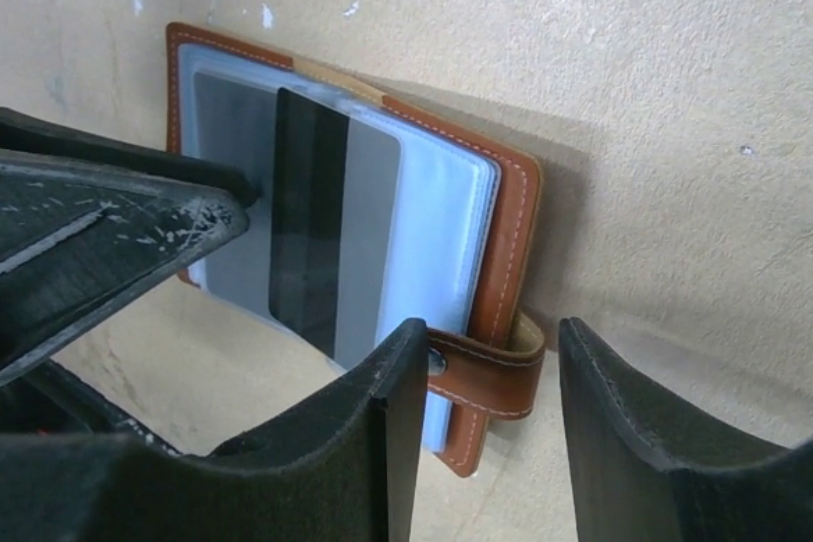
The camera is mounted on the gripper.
Q1. Tell me the gap between the fingertips and the card holder near (493, 355). Reply in plain English.
A1. About 0.012 m from the card holder near (493, 355).

